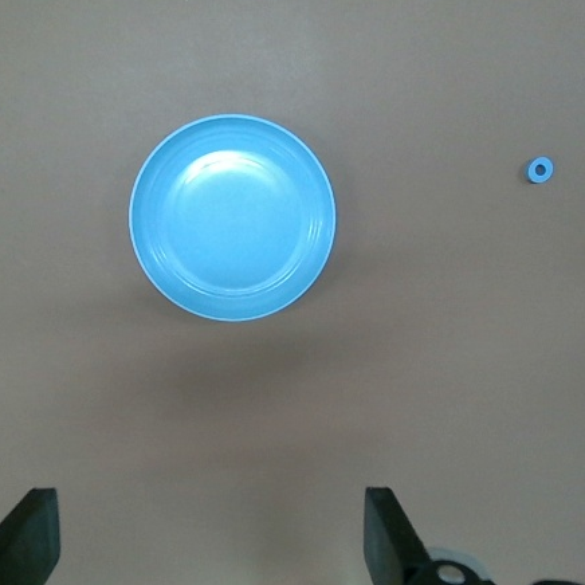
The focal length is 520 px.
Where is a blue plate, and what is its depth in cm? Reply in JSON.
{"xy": [234, 215], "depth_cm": 51.3}
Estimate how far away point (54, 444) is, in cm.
57.4
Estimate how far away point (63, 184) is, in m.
0.507
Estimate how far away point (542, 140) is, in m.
0.510
